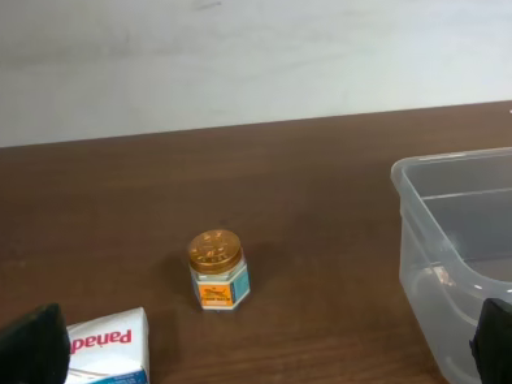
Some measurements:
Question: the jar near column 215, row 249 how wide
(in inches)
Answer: 1.5 inches

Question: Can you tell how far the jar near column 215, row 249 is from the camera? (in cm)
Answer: 29.9 centimeters

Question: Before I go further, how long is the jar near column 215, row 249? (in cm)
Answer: 5.8 centimeters

